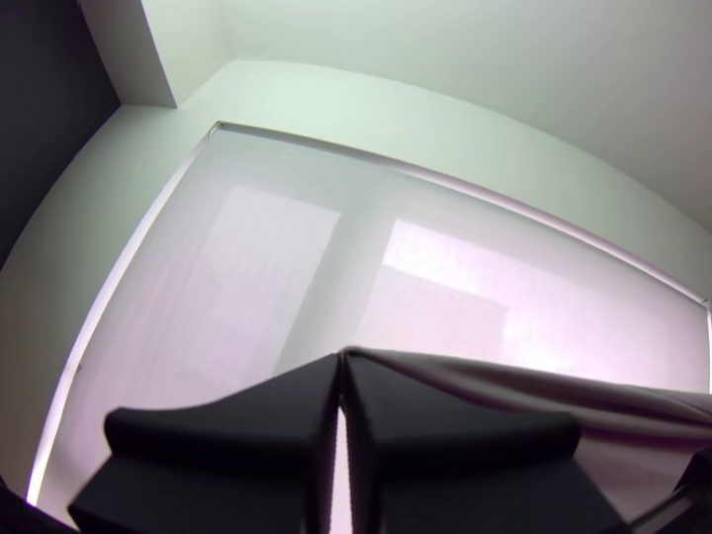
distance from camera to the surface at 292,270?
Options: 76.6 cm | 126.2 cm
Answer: 76.6 cm
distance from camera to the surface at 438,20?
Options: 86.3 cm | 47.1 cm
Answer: 86.3 cm
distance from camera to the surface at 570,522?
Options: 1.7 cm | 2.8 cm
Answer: 2.8 cm
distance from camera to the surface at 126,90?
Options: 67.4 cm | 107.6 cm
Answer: 107.6 cm
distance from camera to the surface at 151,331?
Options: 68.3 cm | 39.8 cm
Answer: 68.3 cm
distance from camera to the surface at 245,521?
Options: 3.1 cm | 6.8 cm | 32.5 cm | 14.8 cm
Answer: 3.1 cm
